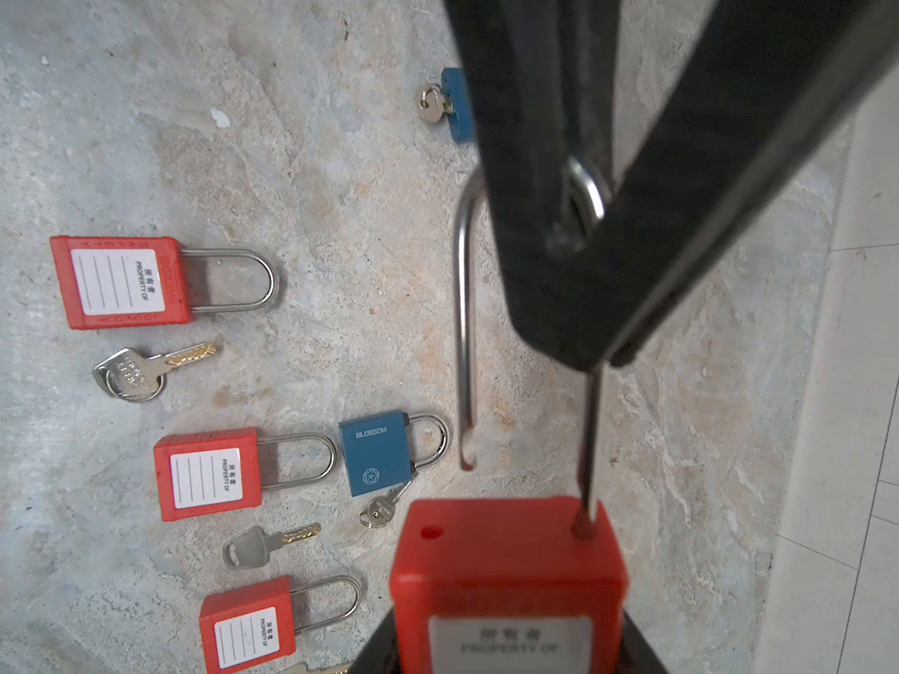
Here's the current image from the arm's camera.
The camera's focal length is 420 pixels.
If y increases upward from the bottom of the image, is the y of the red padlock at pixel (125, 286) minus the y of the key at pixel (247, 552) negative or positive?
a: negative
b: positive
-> b: positive
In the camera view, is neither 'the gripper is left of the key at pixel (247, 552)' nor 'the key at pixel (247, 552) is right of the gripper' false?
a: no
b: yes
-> a: no
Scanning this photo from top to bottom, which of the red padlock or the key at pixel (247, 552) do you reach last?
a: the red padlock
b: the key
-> b: the key
